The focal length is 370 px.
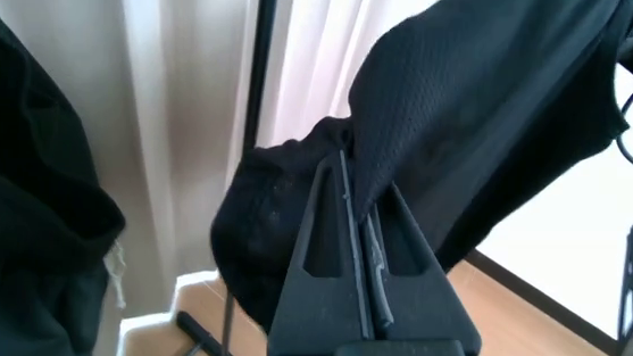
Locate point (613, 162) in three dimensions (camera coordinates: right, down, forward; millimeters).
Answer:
(931, -50, 1116)

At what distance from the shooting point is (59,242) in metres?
0.243

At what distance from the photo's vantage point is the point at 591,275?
50.64 inches

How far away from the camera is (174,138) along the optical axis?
757mm

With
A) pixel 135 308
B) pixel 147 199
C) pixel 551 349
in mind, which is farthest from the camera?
pixel 551 349

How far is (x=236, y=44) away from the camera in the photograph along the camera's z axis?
0.758 metres

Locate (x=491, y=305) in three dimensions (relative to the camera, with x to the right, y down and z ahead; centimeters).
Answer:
(70.4, 51.2, 144.1)

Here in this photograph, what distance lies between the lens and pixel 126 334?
3.629 ft

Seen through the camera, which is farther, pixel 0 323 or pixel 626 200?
pixel 626 200

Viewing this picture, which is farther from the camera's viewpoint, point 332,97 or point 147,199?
point 332,97

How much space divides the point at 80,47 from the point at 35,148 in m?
0.264

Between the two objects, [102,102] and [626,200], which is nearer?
[102,102]

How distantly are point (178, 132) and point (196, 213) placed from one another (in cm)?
28.0

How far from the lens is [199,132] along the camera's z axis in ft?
2.640

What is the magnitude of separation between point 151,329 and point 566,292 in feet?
4.914

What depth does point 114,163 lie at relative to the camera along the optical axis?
64.6 cm

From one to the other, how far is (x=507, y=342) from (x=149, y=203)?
4.345 ft

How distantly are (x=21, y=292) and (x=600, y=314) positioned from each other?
1.711 m

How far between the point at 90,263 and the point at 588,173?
4.567ft

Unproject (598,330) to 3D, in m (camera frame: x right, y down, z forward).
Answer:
(1.064, 0.576, 1.336)

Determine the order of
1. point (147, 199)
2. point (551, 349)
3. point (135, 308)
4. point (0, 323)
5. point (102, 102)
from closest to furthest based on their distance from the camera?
point (0, 323)
point (102, 102)
point (147, 199)
point (135, 308)
point (551, 349)

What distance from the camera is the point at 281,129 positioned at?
1033 mm

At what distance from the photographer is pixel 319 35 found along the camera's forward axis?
927 millimetres
